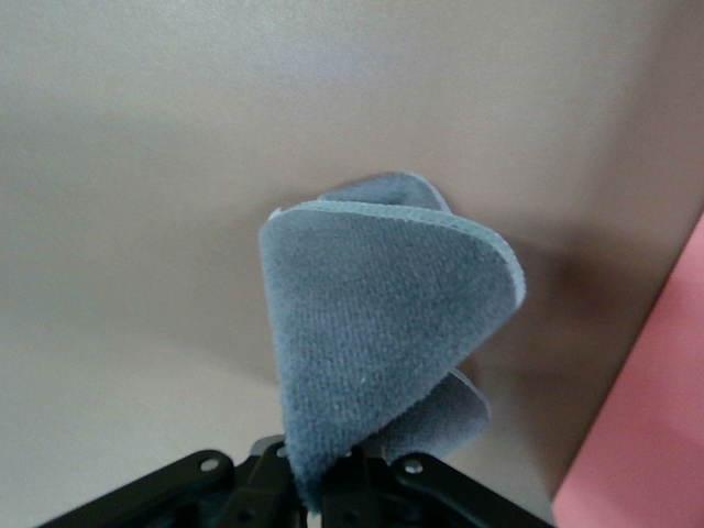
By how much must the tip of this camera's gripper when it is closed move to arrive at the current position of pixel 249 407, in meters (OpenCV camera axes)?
(-0.053, 0.027, 0.094)

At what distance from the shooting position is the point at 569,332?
8.99 inches

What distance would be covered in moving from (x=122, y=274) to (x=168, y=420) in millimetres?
98

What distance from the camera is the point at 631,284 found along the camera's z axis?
0.217m

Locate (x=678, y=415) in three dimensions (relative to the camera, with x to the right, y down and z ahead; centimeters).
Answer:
(14.1, 6.5, 18.3)

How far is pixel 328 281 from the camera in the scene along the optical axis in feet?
0.481

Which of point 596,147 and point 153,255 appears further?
point 153,255

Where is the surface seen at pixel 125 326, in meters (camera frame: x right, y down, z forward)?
(-0.133, 0.035, 0.246)

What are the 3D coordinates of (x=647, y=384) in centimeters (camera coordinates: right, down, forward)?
(14.4, 5.8, 20.7)

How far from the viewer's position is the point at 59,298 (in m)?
0.244

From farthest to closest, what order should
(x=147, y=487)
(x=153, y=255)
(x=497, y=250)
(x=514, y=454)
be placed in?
1. (x=514, y=454)
2. (x=153, y=255)
3. (x=497, y=250)
4. (x=147, y=487)

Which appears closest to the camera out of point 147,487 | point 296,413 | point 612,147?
point 147,487

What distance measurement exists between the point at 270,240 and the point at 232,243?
0.195ft

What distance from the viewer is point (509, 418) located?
24.8 centimetres

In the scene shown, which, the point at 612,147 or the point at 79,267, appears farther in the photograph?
the point at 79,267

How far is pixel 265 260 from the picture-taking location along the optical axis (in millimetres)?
168

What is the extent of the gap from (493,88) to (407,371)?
13.9 cm

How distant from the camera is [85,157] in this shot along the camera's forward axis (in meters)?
0.217

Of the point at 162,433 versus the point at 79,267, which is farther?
the point at 162,433

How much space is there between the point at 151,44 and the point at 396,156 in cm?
12.7

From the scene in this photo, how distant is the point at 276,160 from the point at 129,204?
8.4 centimetres

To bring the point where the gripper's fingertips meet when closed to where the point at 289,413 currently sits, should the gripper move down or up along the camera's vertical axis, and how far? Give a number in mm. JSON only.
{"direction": "up", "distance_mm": 18}

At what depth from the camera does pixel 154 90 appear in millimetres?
204

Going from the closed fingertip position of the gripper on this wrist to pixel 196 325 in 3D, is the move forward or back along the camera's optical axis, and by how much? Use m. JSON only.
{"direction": "forward", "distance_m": 0.079}

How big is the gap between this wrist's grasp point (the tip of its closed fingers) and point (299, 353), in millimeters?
47

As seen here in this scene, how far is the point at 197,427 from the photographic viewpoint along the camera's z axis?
0.266 metres

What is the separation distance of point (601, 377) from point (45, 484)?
0.365 meters
